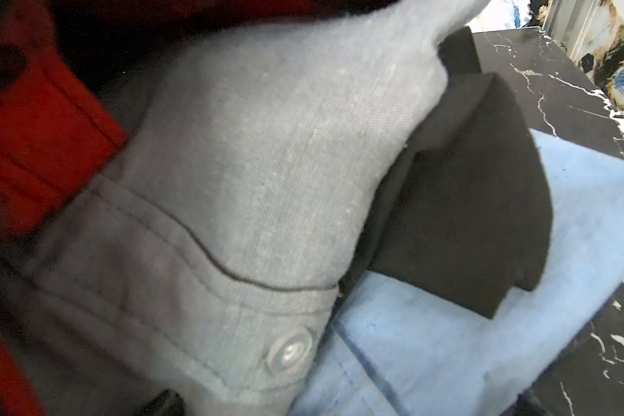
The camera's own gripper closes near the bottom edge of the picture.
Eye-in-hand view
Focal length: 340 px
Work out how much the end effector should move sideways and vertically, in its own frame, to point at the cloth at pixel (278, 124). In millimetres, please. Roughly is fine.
left 18 millimetres, then up 70 millimetres

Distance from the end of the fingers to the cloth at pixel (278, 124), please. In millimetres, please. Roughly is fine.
74 millimetres

